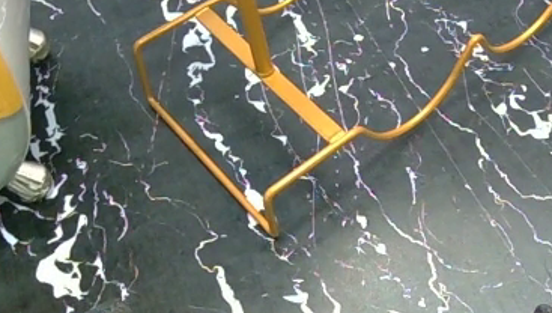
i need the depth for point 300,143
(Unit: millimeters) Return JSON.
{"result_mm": 434}

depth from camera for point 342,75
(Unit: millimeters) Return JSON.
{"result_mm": 463}

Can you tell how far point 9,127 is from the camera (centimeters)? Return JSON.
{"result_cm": 36}

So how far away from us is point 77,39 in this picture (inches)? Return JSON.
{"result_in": 21}

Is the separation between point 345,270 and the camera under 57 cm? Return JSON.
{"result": true}

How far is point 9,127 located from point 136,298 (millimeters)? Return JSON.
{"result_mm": 116}

